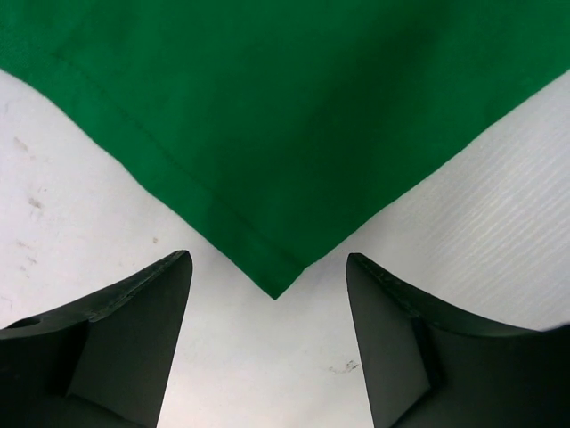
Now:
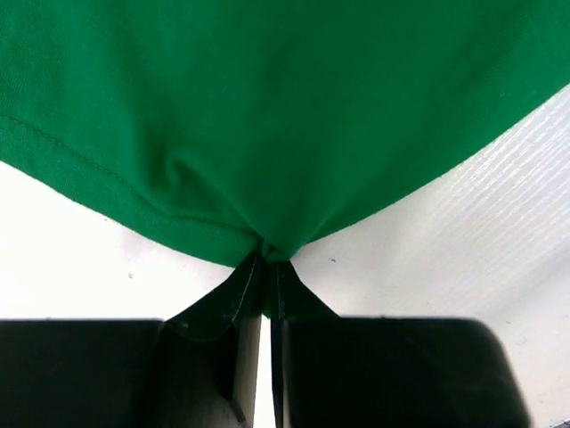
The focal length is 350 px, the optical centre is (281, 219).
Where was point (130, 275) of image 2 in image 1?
[151, 243]
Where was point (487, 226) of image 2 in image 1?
[481, 215]
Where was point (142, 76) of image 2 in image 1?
[196, 54]
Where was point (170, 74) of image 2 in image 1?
[219, 54]
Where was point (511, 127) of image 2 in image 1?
[501, 122]
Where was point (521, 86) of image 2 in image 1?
[508, 84]
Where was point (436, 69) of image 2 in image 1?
[438, 65]
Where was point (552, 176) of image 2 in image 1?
[537, 170]
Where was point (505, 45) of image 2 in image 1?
[494, 48]
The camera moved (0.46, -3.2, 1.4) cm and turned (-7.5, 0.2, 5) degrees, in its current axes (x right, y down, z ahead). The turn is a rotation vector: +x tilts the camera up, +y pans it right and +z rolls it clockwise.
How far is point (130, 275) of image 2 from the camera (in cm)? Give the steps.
Match in image 1: (151, 243)
Lens distortion: small
Corrected for the turn = (151, 243) rotated by (7.5, -0.2, -5) degrees = (151, 208)
Shift in y = 208 - 275 = -67 px
Pixels from centre = 208 - 219 = -11 px
Depth = (focal length × move down - pixels from centre × move ahead) / shift = (350 × (-3.2) - (-11) × 1.4) / (-67) = (-1120 - (-15.4)) / (-67) = -1104.6 / (-67) = 16.5 cm
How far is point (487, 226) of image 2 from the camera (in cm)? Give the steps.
Match in image 1: (481, 215)
Lens distortion: small
Corrected for the turn = (481, 215) rotated by (7.5, -0.2, -5) degrees = (479, 151)
Shift in y = 151 - 226 = -75 px
Pixels from centre = 151 - 219 = -68 px
Depth = (focal length × move down - pixels from centre × move ahead) / shift = (350 × (-3.2) - (-68) × 1.4) / (-75) = (-1120 - (-95.2)) / (-75) = -1024.8 / (-75) = 13.7 cm
